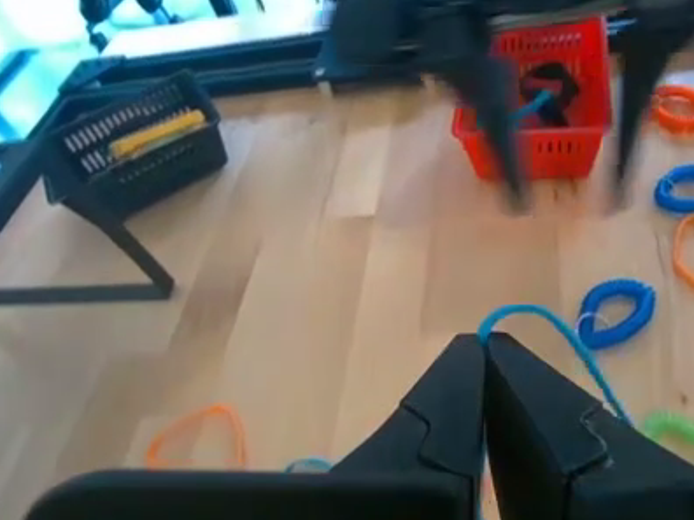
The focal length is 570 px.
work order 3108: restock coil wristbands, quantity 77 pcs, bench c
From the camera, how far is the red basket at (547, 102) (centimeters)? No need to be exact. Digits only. 46
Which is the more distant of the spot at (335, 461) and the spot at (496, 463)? spot at (335, 461)
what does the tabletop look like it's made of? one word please wood
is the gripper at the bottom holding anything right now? yes, it's holding a thin blue cord-like strand between its fingers.
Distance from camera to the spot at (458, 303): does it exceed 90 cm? nope
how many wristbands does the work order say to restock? 77 pcs
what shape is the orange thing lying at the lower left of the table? it's a thin, curved loop.
